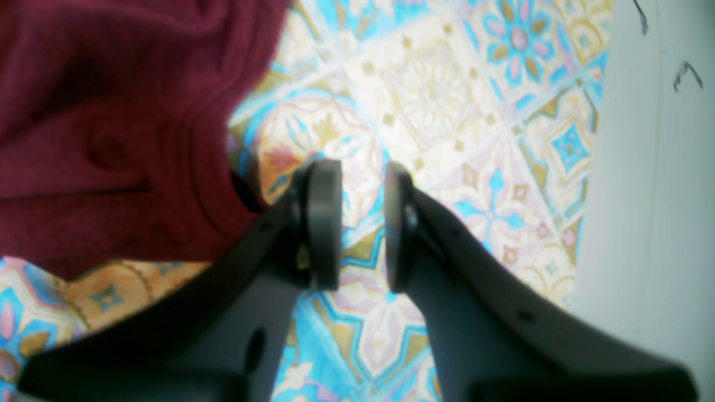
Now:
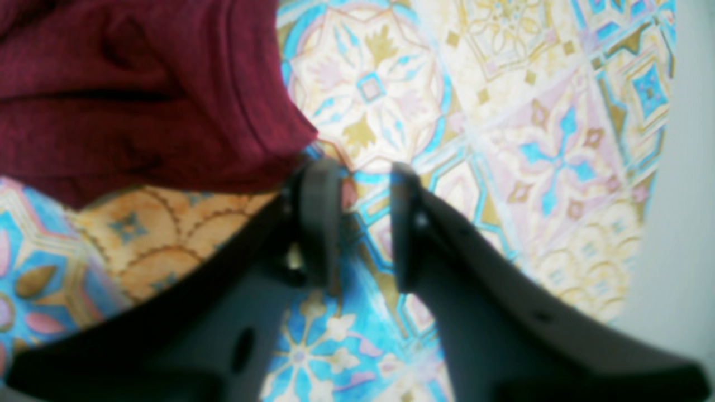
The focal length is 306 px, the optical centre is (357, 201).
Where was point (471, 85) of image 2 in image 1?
[407, 156]
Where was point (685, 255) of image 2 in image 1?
[620, 289]
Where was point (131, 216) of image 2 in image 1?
[109, 288]
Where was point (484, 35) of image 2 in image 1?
[415, 114]
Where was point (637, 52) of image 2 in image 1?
[555, 116]
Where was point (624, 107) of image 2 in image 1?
[545, 164]
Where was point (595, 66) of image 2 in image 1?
[515, 132]
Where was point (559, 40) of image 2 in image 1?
[481, 114]
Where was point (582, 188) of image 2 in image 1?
[515, 236]
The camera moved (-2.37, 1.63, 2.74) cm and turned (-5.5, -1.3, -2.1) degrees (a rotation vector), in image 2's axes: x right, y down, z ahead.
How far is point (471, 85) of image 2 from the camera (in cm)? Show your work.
In image 1: (407, 156)
Lens distortion: small
With the camera's turn undone = (407, 156) rotated by (5.5, 1.3, 2.1) degrees = (417, 127)
Disparity in x = 417 − 471 = -54 px
Pixels from centre = 417 − 357 = 60 px
Depth = (focal length × move right − pixels from centre × move ahead) ÷ disparity = (306 × (-2.37) − 60 × 2.74) ÷ (-54) = (-725.22 − 164.4) ÷ (-54) = -889.62 ÷ (-54) = 16.5 cm
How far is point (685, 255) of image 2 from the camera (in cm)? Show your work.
In image 1: (620, 289)
Lens distortion: small
With the camera's turn undone = (620, 289) rotated by (5.5, 1.3, 2.1) degrees = (623, 269)
Disparity in x = 623 − 685 = -62 px
Pixels from centre = 623 − 357 = 266 px
Depth = (focal length × move right − pixels from centre × move ahead) ÷ disparity = (306 × (-2.37) − 266 × 2.74) ÷ (-62) = (-725.22 − 728.84) ÷ (-62) = -1454.06 ÷ (-62) = 23.5 cm
